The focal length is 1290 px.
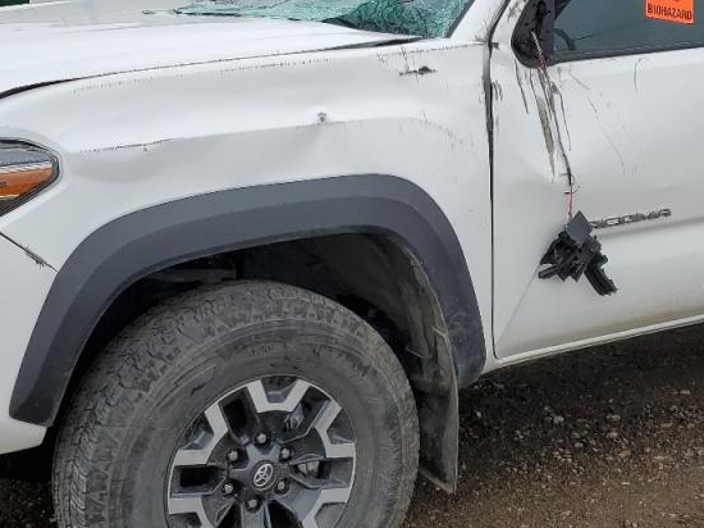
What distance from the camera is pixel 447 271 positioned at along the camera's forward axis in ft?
10.3

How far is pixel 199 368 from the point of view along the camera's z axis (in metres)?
2.84

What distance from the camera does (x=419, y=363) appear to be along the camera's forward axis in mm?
3334

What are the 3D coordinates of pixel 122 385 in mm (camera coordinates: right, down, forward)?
(-485, 257, 2808)

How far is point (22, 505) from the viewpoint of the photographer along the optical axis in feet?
12.8

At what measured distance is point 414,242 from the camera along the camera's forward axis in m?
3.07

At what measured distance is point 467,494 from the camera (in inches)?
153

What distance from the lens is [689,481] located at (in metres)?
3.90

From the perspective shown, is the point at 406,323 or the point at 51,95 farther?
the point at 406,323

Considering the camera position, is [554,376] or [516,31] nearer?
[516,31]

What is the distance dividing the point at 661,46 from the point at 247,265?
1275mm

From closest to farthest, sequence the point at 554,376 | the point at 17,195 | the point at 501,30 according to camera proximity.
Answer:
the point at 17,195
the point at 501,30
the point at 554,376

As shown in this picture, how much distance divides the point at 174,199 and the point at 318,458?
28.0 inches

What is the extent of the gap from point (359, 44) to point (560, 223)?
2.32ft

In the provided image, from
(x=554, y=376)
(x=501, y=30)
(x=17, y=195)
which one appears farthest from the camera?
(x=554, y=376)

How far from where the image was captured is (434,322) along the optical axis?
319 cm

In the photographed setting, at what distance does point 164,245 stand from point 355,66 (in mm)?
631

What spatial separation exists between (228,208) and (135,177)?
8.4 inches

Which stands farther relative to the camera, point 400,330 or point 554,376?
point 554,376

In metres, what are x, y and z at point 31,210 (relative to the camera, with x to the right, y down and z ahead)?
(-0.64, -0.11, 2.65)

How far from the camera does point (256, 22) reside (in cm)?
339

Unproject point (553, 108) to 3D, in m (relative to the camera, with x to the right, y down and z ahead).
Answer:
(0.52, -0.40, 3.27)

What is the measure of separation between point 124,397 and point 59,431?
251mm
